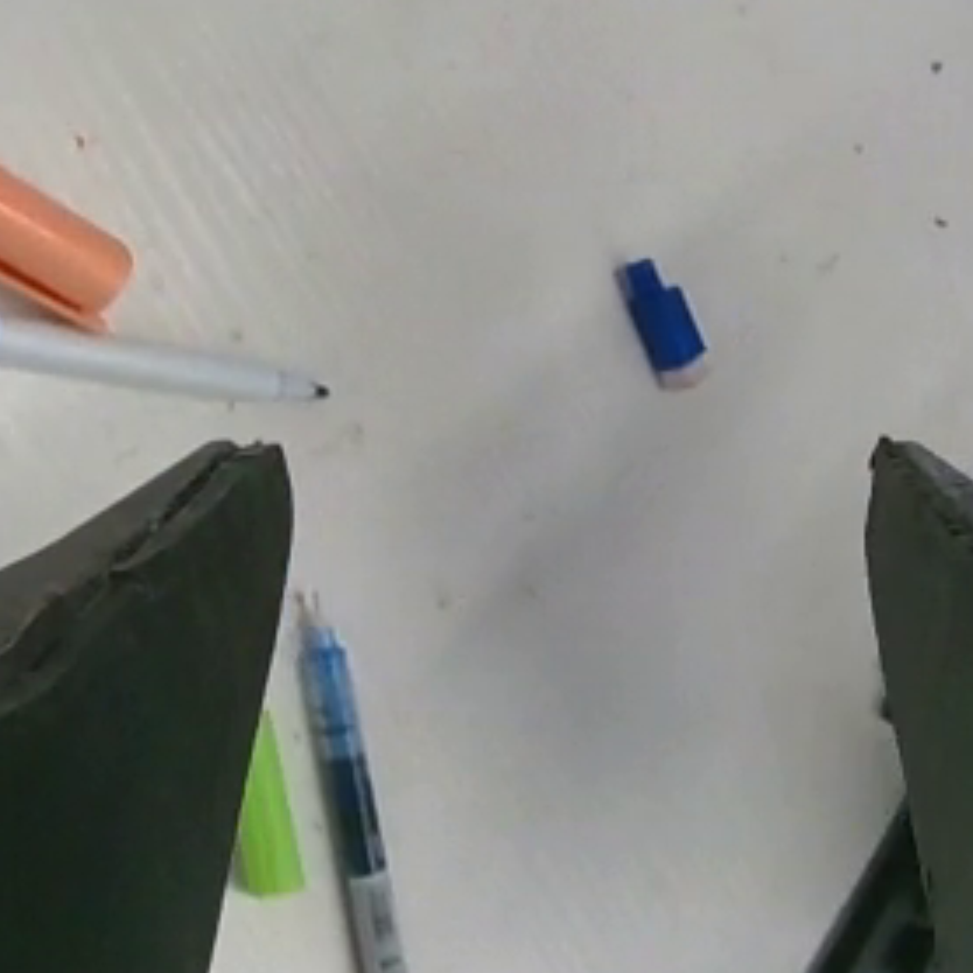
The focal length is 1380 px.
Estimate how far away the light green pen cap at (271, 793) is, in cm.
29.2
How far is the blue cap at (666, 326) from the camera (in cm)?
40.6
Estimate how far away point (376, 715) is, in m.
0.33
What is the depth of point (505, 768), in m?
0.36
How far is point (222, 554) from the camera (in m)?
0.12
